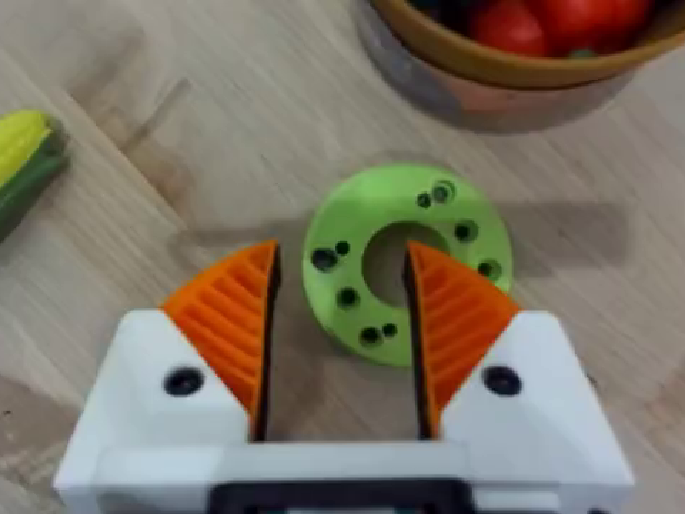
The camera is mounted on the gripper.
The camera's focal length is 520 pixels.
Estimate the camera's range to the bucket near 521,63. 139 mm or so.
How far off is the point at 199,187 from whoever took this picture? Its depth is about 240 mm.
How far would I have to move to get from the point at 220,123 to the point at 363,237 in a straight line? Around 86 mm.
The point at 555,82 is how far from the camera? Roughly 154 mm.
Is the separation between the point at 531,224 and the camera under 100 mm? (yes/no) No
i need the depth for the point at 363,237 221 mm.
